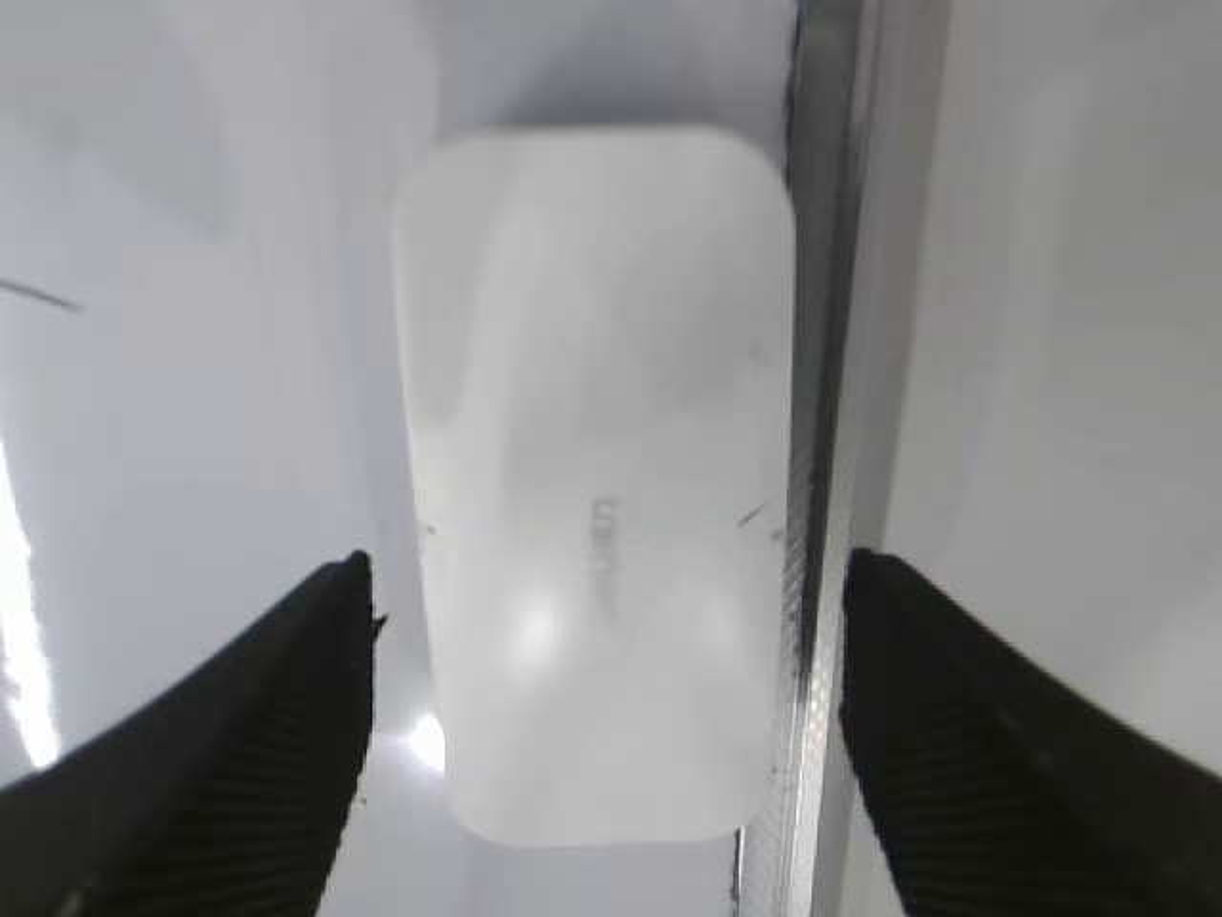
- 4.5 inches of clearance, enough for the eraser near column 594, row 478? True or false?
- True.
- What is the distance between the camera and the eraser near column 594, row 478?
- Its depth is about 147 millimeters.
